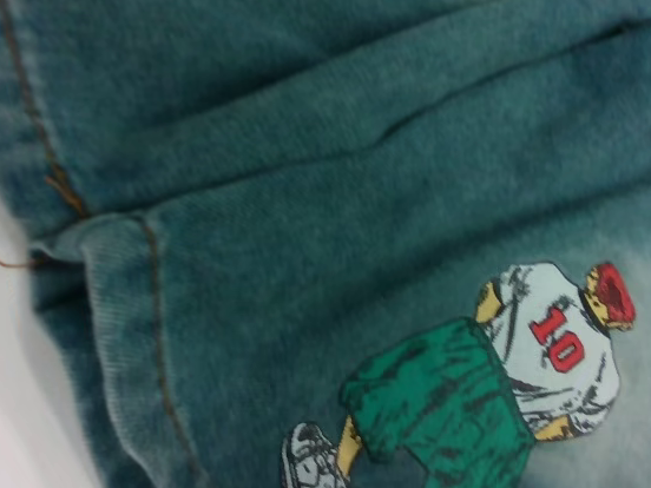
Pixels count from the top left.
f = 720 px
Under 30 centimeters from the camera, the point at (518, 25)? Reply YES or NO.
YES
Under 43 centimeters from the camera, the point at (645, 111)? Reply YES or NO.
YES
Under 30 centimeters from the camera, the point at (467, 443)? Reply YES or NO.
YES
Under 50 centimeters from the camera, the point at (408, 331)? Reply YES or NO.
YES
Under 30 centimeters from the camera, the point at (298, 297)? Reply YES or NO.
YES
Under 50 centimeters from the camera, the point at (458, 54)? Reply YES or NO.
YES
